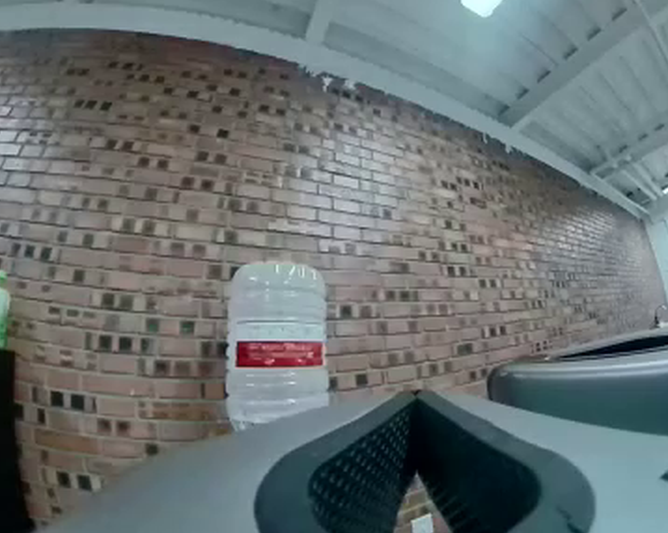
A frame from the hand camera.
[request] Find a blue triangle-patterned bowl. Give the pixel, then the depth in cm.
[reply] not in frame
